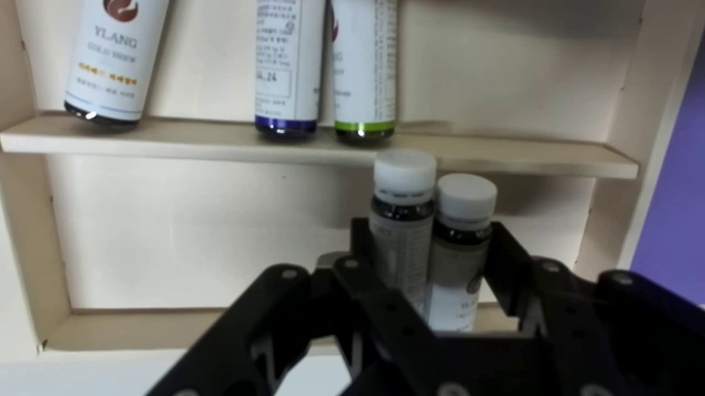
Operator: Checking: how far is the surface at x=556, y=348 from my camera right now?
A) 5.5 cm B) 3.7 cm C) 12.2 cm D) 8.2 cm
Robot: D
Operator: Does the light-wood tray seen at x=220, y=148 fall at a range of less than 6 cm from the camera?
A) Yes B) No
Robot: B
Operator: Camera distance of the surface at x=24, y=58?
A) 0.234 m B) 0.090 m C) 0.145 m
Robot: C
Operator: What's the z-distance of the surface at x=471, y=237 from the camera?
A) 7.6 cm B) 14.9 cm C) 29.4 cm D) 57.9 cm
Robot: B
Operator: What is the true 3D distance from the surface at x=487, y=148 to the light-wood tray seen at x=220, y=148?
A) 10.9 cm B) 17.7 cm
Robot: A
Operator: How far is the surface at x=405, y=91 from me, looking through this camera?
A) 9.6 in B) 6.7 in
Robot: B
